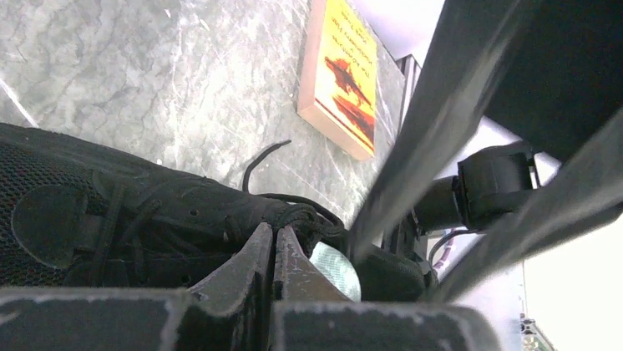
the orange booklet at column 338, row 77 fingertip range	27.6 centimeters
